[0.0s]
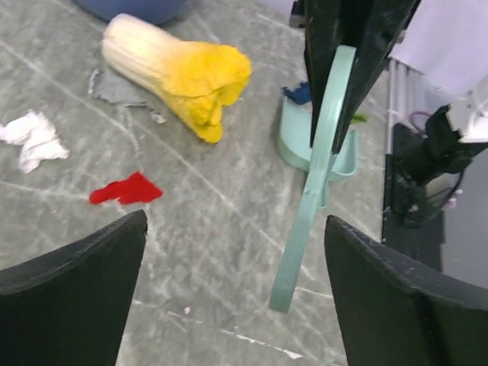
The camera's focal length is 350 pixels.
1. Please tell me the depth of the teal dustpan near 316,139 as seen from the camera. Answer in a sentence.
Relative to the camera, the teal dustpan near 316,139 sits at a depth of 7.3 in.
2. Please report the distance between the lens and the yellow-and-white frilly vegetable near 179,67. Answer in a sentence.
The yellow-and-white frilly vegetable near 179,67 has a depth from the camera of 17.3 in.
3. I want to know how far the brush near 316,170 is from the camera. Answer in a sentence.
The brush near 316,170 has a depth from the camera of 7.1 in.
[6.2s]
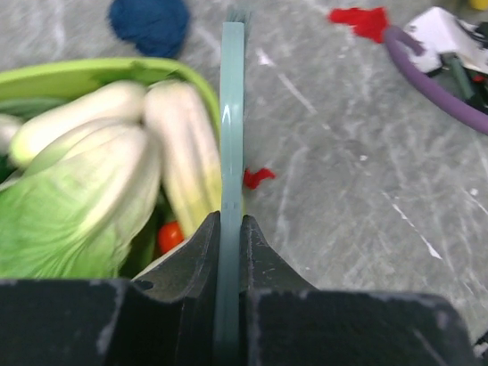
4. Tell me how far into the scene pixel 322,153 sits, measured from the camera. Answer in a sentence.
The camera sees pixel 322,153 at a depth of 15.8 in.
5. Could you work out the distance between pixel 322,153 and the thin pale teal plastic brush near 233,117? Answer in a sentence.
Pixel 322,153 and the thin pale teal plastic brush near 233,117 are 10.5 in apart.
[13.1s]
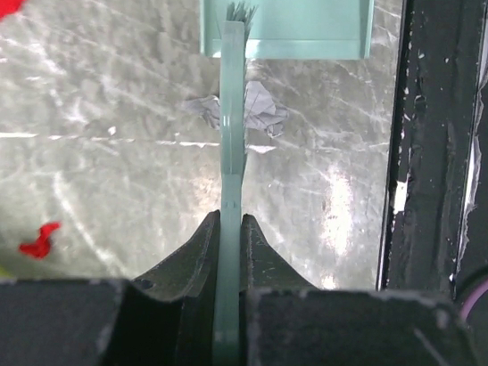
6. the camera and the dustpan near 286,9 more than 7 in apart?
yes
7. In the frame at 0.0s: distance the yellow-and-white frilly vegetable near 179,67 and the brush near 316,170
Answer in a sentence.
The brush near 316,170 lies at a distance from the yellow-and-white frilly vegetable near 179,67 of about 12.4 in.
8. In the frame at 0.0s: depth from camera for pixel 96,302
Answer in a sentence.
The camera sees pixel 96,302 at a depth of 3.9 in.
